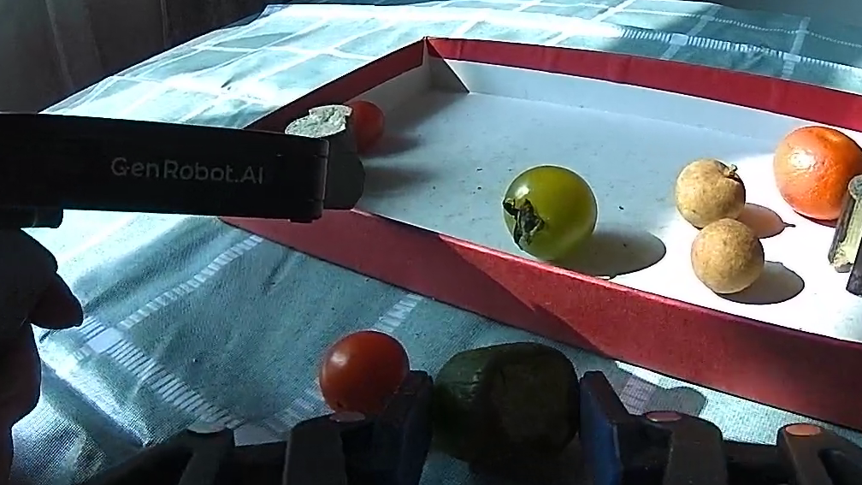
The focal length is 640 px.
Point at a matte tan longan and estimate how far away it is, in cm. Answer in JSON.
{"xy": [708, 191], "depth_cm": 24.3}
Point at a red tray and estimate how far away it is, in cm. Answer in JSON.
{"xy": [475, 109], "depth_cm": 37.2}
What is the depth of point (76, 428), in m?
0.172
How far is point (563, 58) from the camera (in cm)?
36.3
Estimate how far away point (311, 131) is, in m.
0.293
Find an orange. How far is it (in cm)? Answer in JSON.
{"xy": [817, 163], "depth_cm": 24.1}
